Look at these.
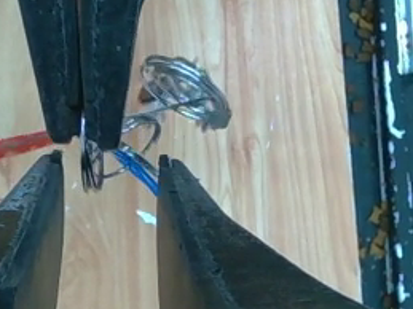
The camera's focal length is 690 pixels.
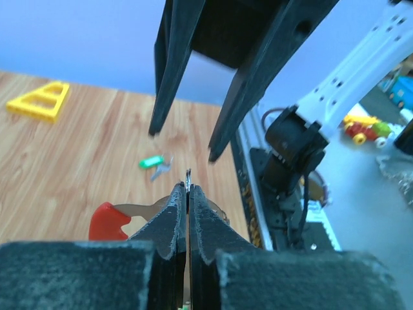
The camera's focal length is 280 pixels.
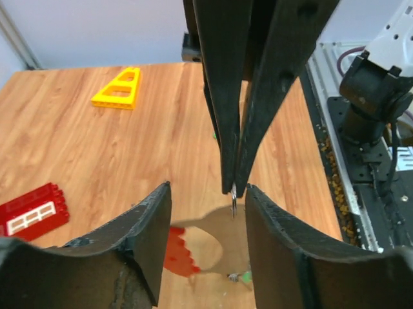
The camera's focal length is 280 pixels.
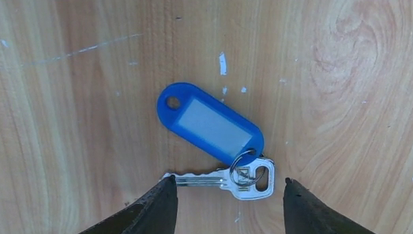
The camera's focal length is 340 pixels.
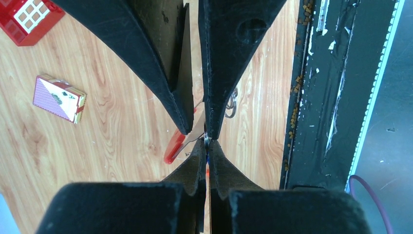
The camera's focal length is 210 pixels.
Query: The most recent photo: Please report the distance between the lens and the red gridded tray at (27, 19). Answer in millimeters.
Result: ~379 mm
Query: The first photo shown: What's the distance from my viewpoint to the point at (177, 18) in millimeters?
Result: ~410 mm
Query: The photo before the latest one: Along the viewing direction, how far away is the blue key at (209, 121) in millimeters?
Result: ~138 mm
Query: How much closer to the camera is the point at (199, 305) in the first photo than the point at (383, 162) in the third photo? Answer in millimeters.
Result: 353 mm
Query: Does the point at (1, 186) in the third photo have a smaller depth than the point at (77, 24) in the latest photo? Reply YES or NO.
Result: NO
